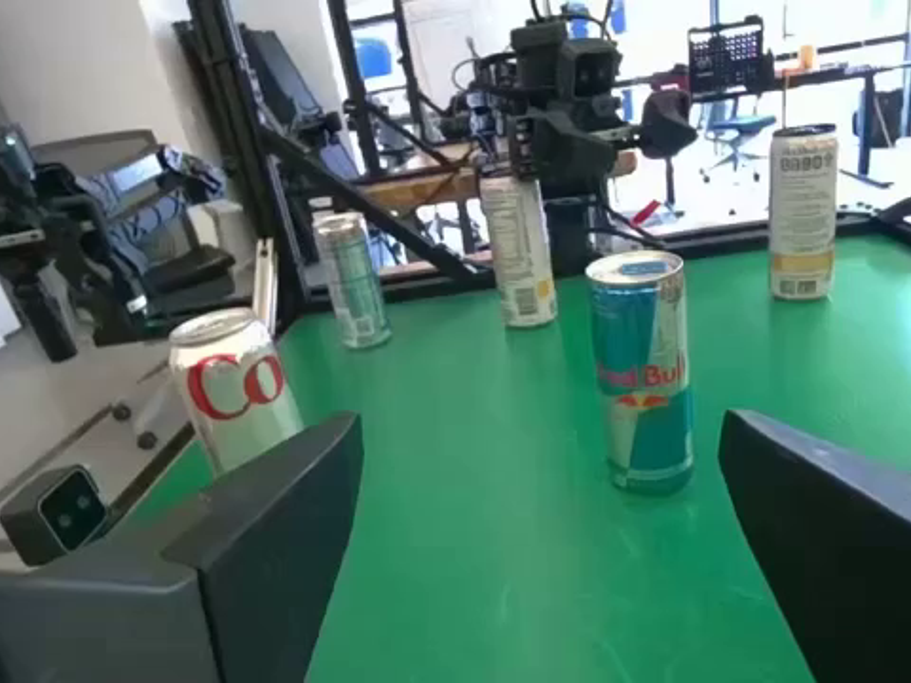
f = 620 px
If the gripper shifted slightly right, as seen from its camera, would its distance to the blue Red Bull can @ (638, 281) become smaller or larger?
smaller
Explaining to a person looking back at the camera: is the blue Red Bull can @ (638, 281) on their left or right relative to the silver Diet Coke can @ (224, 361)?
left
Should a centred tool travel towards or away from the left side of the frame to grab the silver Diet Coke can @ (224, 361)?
towards
